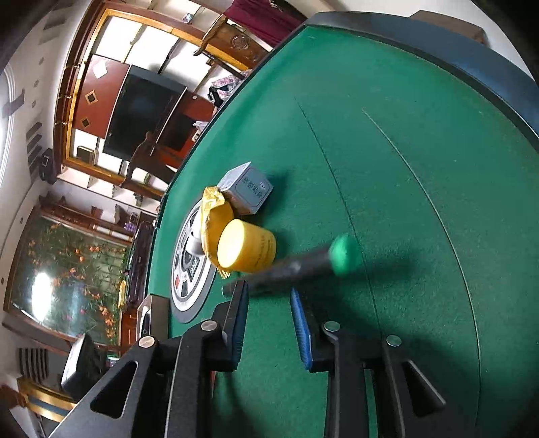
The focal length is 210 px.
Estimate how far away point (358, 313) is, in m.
0.101
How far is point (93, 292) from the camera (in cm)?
218.2
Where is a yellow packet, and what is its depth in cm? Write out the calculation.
Position in the image: (216, 210)
Endpoints: (217, 187), (217, 269)
Apparent size = 269 − 187 = 82 px
Physical size ≈ 7.8 cm
Distance = focal length × physical size / apparent size = 210 × 7.8 / 82 = 20.0 cm
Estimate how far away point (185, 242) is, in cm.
36.0
